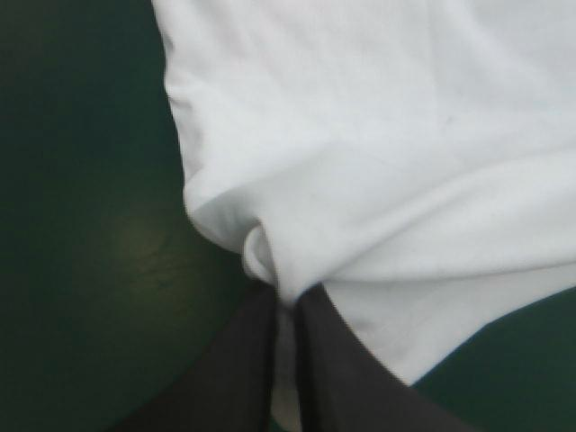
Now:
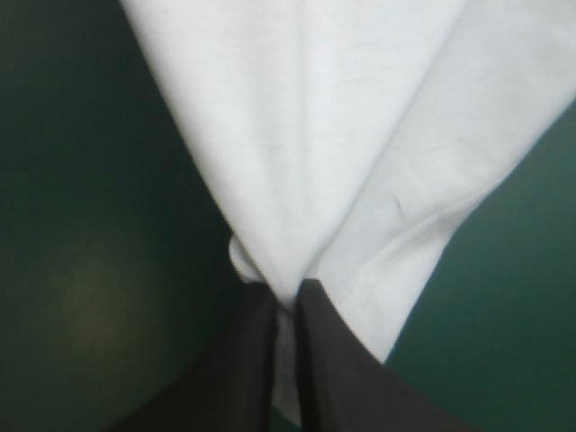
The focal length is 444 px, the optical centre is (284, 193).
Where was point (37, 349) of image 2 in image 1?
[76, 237]
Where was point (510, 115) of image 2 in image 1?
out of view
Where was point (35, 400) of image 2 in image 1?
[82, 276]
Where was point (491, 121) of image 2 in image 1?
out of view
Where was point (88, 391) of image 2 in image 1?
[122, 265]
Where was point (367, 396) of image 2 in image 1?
on the gripper
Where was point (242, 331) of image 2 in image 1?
on the gripper
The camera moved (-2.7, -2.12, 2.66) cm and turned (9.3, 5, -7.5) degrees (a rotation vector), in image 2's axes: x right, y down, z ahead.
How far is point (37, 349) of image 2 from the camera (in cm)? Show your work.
Same point in image 1: (76, 237)
Lens distortion: small
Without the rotation = (76, 237) rotated by (-9.3, -5, 7.5) degrees = (11, 283)
Shift in y = 283 − 349 = -66 px
Pixels from centre = 283 − 193 = 90 px
Depth = (focal length × move down − pixels from centre × move ahead) ÷ shift = (444 × (-2.12) − 90 × 2.66) ÷ (-66) = (-941.28 − 239.4) ÷ (-66) = -1180.68 ÷ (-66) = 17.9 cm
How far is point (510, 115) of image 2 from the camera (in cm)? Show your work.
Same point in image 1: out of view, so can't triangulate
Depth by eye ≈ 17.5 cm
